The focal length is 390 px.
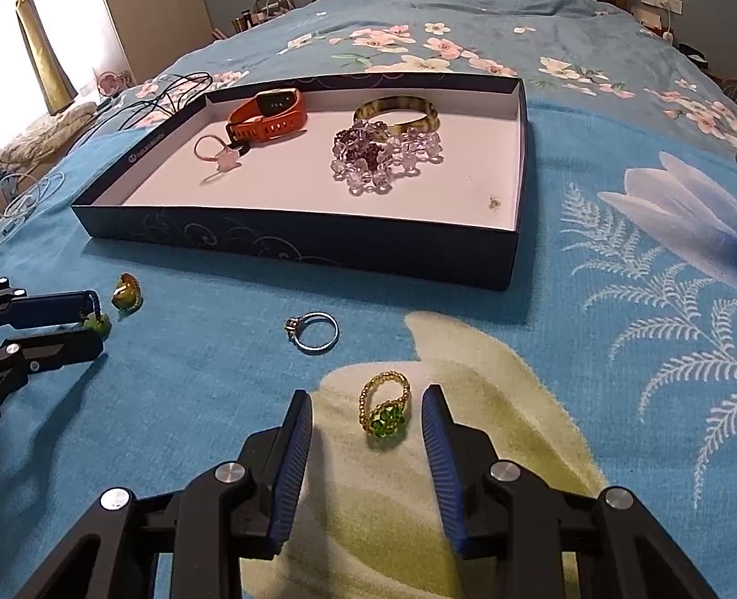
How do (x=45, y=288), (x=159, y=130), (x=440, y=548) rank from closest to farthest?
(x=440, y=548), (x=45, y=288), (x=159, y=130)

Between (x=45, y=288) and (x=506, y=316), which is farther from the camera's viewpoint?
(x=45, y=288)

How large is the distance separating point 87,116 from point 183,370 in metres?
2.419

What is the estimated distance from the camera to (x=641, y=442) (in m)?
0.103

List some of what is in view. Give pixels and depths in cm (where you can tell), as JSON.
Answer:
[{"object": "gold beaded ring", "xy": [385, 411]}, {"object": "silver ring", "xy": [314, 332]}, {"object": "dark blue tray", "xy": [300, 247], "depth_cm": 17.5}]

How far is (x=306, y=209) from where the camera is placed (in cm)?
21.1

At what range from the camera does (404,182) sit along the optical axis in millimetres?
214

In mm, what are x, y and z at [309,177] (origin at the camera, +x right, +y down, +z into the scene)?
(-36, -76, 233)

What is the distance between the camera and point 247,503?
0.070 meters

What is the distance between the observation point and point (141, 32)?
1726 mm

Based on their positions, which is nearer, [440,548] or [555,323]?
[440,548]

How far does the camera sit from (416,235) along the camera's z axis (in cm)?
14.7

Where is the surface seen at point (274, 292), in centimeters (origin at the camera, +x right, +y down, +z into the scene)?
(-4.3, -0.3, 17.4)

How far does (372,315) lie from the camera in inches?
6.19

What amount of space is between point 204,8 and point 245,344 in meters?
3.112

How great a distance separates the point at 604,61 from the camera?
0.636 meters

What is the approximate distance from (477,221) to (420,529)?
141 mm

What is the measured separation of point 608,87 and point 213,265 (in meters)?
0.701
